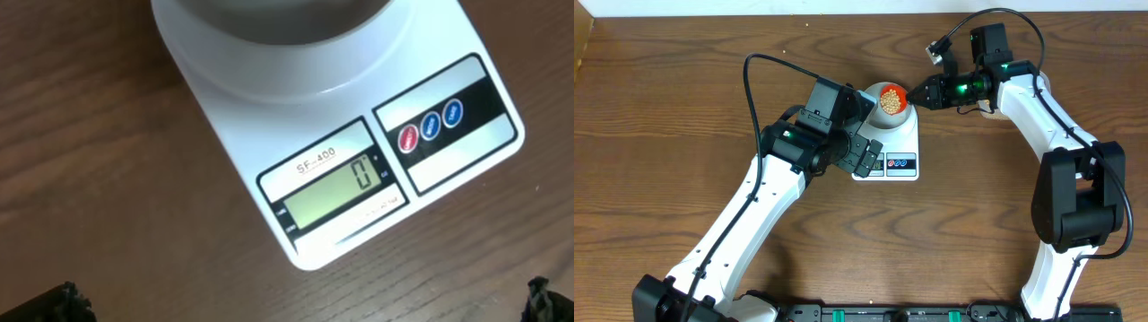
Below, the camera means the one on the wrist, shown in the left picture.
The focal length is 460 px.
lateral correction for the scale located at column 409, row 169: right
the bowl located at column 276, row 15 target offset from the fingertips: left 1.5 centimeters; up 3.4 centimeters; forward 16.4 centimeters
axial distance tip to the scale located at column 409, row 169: 15.4 centimeters
